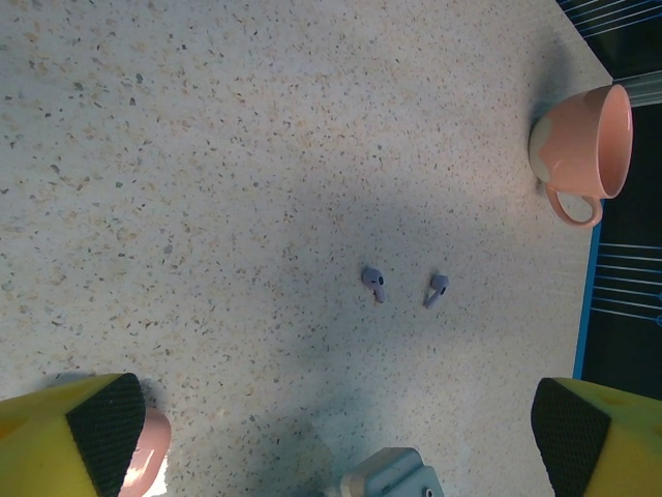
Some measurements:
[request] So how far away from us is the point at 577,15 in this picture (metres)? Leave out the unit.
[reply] 0.514
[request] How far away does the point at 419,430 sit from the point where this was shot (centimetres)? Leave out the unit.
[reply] 36.7
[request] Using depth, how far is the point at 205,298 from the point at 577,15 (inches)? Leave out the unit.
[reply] 23.1
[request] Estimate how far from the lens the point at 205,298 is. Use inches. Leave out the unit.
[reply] 8.8
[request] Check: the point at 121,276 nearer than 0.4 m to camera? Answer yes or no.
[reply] Yes.
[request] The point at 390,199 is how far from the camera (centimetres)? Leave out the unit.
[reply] 31.5
